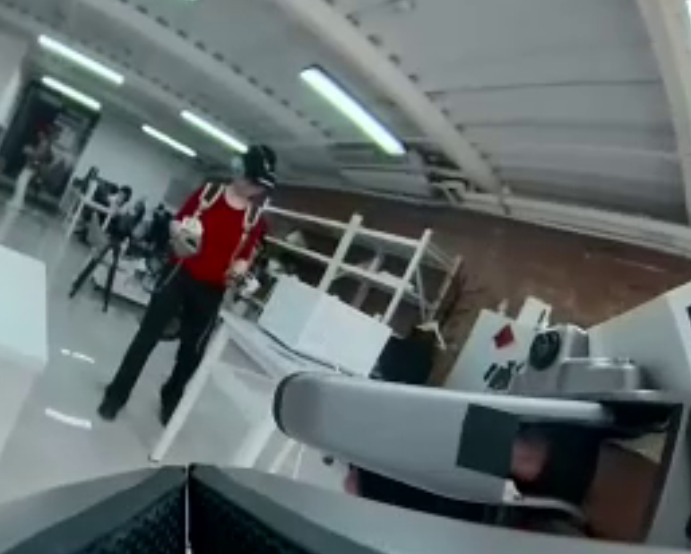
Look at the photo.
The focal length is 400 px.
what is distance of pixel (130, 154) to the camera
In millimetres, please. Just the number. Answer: 4520
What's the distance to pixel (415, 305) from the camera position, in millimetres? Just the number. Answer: 4208
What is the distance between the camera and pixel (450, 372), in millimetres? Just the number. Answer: 3328
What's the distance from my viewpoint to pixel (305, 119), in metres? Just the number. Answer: 4.817
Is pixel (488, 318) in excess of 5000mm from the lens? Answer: no
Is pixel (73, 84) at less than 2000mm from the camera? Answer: no
